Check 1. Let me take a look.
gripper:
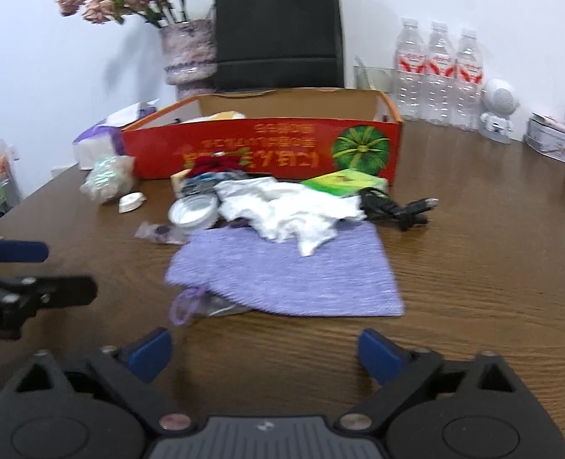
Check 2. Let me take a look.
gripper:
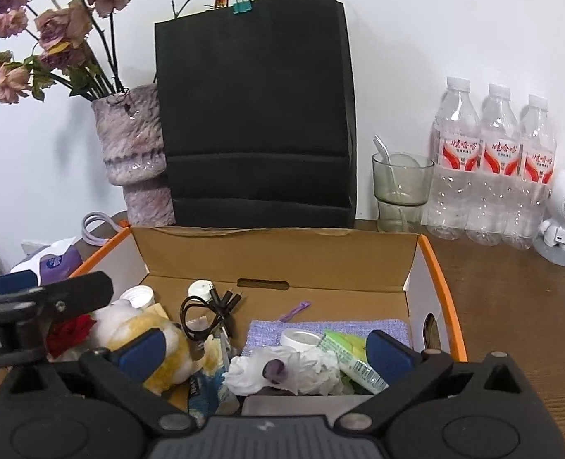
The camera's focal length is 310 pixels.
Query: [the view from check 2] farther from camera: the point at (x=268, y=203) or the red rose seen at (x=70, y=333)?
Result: point at (x=268, y=203)
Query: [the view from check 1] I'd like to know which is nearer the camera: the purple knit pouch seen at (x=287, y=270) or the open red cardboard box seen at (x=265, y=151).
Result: purple knit pouch
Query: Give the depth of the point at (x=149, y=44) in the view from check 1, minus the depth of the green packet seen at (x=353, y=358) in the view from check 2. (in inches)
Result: 20.1
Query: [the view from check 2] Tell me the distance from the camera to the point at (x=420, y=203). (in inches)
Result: 14.9
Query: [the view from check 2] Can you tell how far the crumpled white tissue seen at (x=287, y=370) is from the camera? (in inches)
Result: 6.7
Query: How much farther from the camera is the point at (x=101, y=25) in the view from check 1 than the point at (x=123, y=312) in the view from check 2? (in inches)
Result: 17.7
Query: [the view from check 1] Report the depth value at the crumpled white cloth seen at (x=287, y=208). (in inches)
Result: 8.9
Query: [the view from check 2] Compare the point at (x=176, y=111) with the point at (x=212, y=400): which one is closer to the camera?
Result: point at (x=212, y=400)
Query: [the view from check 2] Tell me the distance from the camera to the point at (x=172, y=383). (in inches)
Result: 8.0
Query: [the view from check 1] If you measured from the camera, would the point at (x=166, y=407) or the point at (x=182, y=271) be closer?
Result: point at (x=166, y=407)
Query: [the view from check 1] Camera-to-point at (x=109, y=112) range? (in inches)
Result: 33.6
